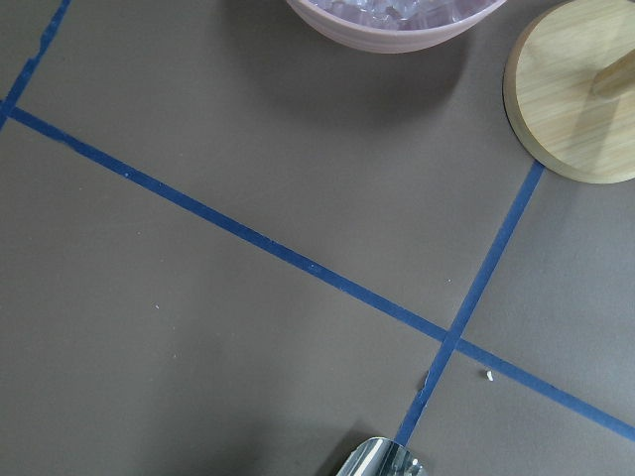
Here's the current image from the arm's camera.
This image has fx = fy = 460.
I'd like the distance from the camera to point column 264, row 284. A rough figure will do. 36 centimetres
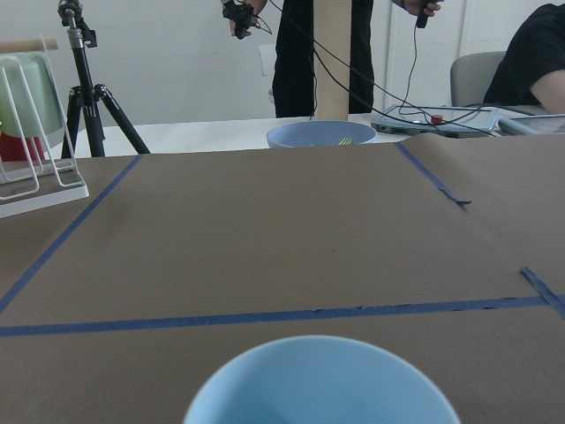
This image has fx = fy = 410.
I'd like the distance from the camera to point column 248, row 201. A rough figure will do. 50 centimetres
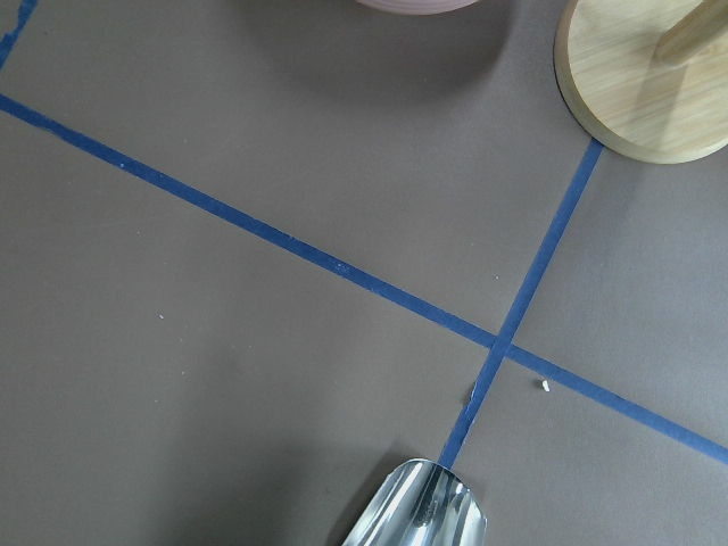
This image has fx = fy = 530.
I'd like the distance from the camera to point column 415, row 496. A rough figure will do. 34 centimetres
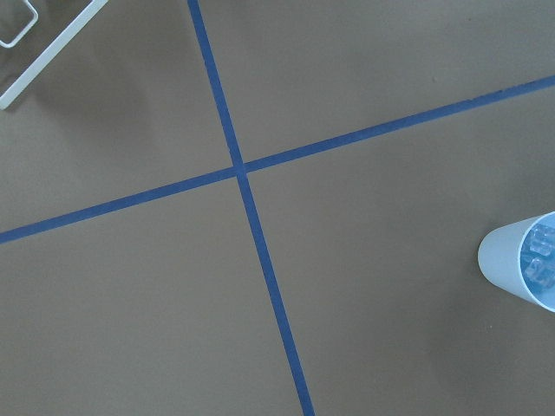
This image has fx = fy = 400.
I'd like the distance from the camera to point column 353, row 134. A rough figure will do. 39 centimetres
